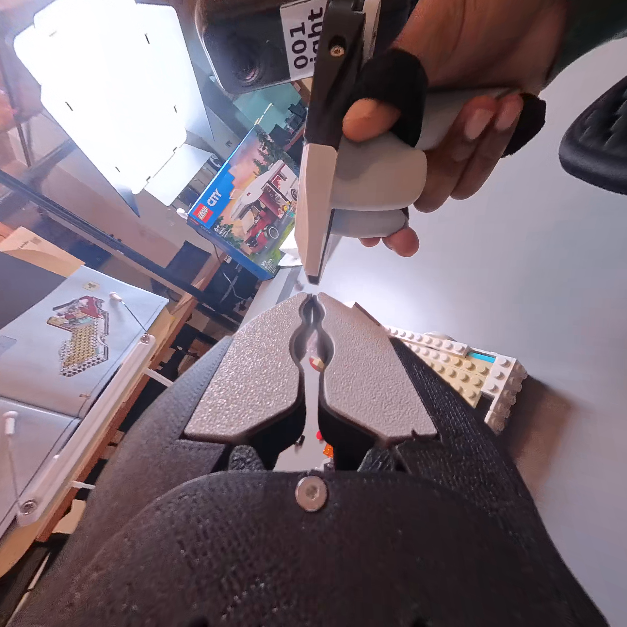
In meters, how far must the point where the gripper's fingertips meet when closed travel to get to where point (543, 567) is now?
0.119

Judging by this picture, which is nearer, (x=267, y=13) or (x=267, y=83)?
(x=267, y=13)

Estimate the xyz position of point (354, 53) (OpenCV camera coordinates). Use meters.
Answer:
(0.017, -0.108, 0.109)

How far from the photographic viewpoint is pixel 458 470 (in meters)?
0.057

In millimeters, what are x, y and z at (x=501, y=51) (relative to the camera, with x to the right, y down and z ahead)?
(88, -123, 124)

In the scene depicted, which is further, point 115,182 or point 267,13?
point 115,182

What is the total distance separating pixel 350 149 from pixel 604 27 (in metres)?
0.131

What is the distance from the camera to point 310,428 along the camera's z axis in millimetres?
261

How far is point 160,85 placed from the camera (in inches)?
20.67

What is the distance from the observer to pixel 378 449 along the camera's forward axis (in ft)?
0.201

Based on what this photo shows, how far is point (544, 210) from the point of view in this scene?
20.3cm

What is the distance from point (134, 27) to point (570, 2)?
624mm

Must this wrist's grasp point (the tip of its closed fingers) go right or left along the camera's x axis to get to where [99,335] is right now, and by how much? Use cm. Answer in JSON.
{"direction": "left", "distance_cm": 28.0}

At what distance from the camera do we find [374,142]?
119 millimetres

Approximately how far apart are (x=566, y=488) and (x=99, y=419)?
405mm

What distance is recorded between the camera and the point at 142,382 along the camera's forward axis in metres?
1.378

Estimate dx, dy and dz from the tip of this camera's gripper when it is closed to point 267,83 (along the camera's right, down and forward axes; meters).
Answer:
(-0.031, -0.147, 0.034)

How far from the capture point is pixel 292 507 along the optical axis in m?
0.048

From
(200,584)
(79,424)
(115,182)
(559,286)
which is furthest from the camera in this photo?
(115,182)

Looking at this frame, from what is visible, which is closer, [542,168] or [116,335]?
[542,168]

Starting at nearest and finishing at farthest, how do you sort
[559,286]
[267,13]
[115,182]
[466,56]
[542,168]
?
[466,56] → [267,13] → [559,286] → [542,168] → [115,182]

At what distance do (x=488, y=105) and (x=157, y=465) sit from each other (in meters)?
0.185

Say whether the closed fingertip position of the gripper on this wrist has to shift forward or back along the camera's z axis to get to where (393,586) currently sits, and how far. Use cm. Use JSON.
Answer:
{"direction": "back", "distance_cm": 10.5}

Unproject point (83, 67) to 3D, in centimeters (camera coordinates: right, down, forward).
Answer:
(-35.3, -37.7, 40.3)

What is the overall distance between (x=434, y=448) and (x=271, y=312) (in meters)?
0.074

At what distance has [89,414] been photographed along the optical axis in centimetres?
29.5

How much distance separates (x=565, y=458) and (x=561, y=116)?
0.298 meters
